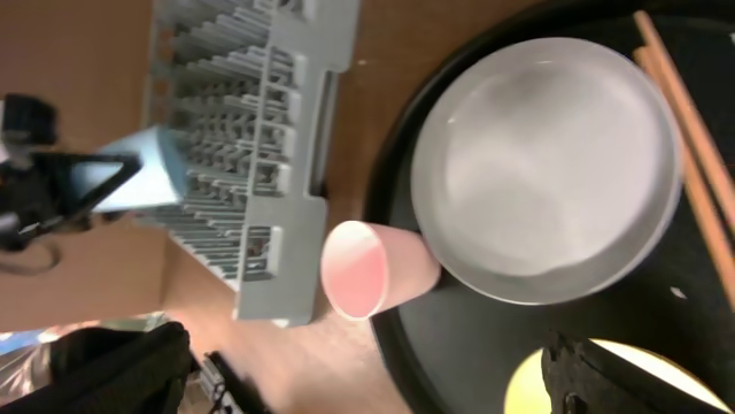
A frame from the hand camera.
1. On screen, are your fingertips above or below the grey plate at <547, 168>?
below
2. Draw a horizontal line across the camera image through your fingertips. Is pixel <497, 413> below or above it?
below
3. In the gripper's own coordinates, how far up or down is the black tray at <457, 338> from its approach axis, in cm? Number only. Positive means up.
-16.6
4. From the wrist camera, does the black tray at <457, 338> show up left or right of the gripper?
right
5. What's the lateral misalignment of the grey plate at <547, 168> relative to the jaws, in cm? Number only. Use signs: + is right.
13.2
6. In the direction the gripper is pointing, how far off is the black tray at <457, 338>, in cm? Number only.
17.4
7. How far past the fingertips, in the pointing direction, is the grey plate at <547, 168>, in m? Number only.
0.187
